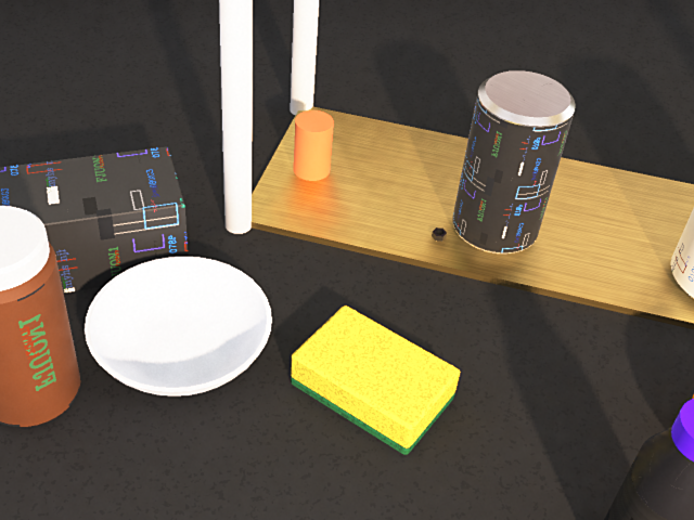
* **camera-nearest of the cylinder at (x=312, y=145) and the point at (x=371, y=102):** The cylinder at (x=312, y=145).
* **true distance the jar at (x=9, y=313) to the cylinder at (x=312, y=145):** 0.301 meters.
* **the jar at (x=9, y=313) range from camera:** 0.463 meters.
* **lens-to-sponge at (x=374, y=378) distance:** 0.545 meters.
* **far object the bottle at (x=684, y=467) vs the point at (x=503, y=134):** The point at (x=503, y=134).
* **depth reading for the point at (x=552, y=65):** 0.893 meters.
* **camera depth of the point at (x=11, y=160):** 0.720 meters.
